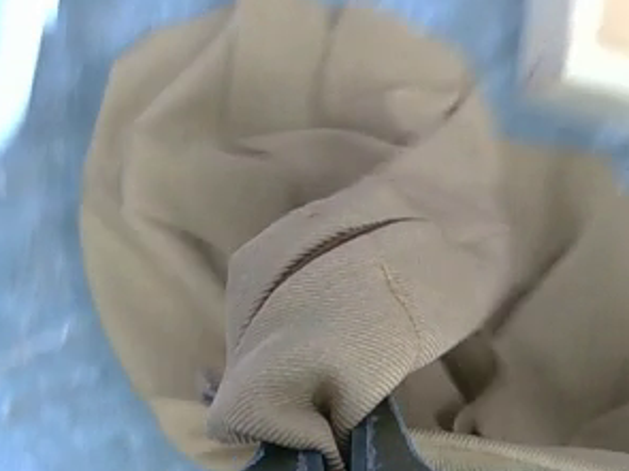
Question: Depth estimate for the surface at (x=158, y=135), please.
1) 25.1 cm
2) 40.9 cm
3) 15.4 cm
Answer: 2)

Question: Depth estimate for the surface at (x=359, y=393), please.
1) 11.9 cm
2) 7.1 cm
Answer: 1)

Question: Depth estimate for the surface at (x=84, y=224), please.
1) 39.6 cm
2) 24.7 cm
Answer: 1)

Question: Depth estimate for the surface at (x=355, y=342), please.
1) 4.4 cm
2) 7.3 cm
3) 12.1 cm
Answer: 3)

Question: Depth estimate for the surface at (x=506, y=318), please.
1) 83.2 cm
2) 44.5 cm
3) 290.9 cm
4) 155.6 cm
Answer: 2)

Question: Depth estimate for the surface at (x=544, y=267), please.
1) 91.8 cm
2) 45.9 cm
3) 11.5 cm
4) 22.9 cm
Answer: 2)

